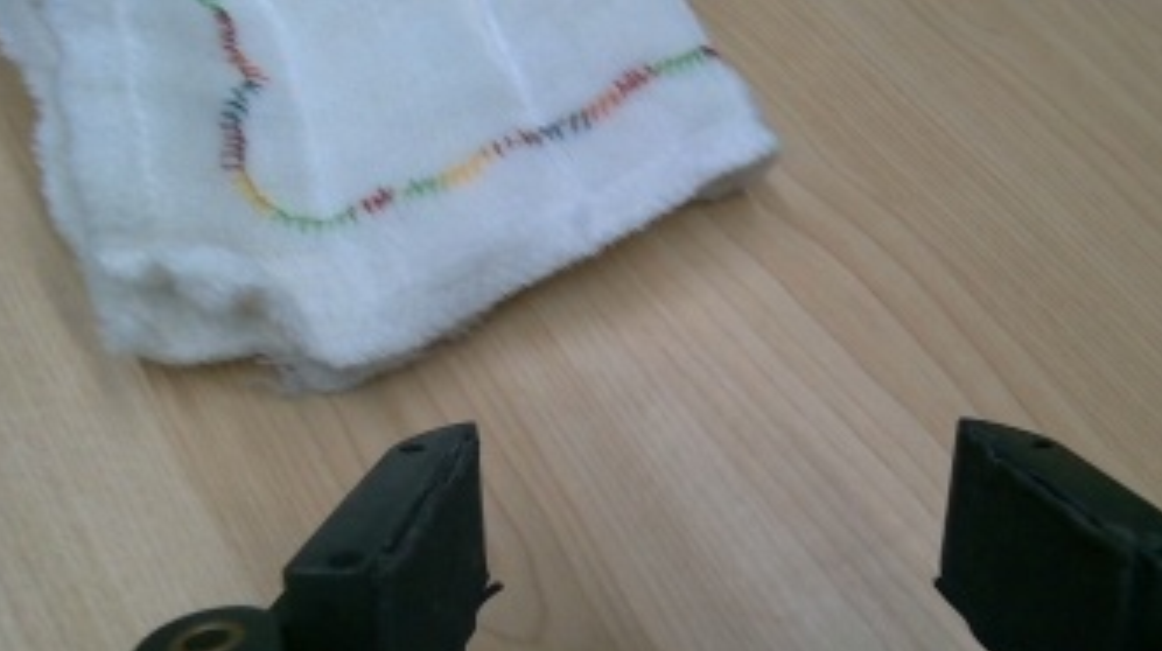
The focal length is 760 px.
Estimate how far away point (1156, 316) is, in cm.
21.0
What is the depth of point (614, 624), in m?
0.15
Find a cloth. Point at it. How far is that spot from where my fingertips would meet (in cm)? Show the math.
Where the fingertips would meet: pixel (709, 460), depth: about 11.2 cm
Cloth: pixel (334, 162), depth: about 15.6 cm
Ahead = object depth - fingertip depth = 15.6 - 11.2 = 4.4 cm
Right of the fingertips: about -7.4 cm
Down from the fingertips: about -5.9 cm
Distance = sqrt(ahead^2 + right^2 + down^2) = sqrt(4.4^2 + (-7.4)^2 + (-5.9)^2) = 10.4 cm
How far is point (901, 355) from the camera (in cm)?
18.7
